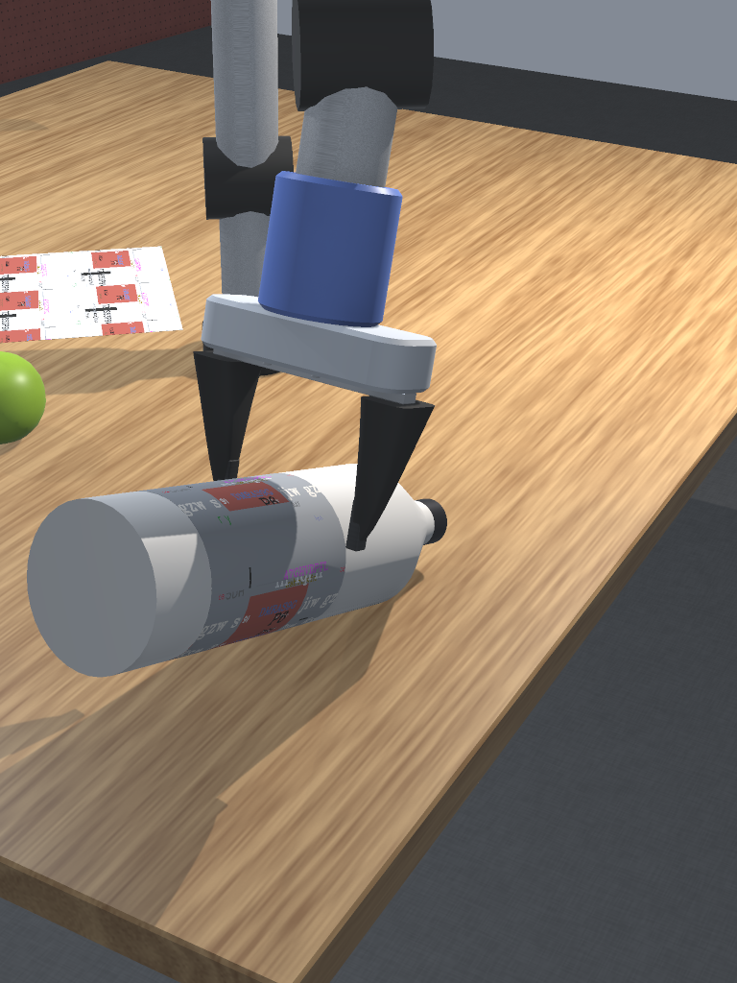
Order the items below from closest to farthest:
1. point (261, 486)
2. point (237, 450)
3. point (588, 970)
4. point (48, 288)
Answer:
point (261, 486) → point (237, 450) → point (48, 288) → point (588, 970)

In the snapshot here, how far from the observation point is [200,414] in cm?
117.4

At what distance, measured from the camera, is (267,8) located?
3.585 feet

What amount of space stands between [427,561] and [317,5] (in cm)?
37.8

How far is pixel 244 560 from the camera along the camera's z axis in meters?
0.76

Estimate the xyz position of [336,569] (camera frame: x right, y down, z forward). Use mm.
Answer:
(-18, 43, 825)

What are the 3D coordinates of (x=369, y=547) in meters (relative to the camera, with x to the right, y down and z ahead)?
(0.001, 0.032, 0.851)

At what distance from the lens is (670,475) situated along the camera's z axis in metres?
1.10

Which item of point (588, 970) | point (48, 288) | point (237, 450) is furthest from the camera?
point (588, 970)

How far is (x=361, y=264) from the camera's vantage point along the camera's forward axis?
0.79 metres

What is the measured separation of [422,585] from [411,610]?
0.098 ft

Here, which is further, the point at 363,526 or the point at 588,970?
the point at 588,970

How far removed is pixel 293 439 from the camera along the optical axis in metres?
1.14

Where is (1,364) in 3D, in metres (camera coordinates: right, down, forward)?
(-0.269, -0.093, 1.096)

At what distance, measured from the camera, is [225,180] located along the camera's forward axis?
1.16 metres

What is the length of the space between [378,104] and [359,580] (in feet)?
0.86

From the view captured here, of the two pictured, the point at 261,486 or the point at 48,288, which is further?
the point at 48,288

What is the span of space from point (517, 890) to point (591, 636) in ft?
1.89

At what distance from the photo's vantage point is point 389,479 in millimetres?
805

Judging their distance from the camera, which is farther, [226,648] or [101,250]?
[101,250]

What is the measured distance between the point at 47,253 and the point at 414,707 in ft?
2.59

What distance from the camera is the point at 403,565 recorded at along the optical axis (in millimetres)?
886

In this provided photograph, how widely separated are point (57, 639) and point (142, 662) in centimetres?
5.0
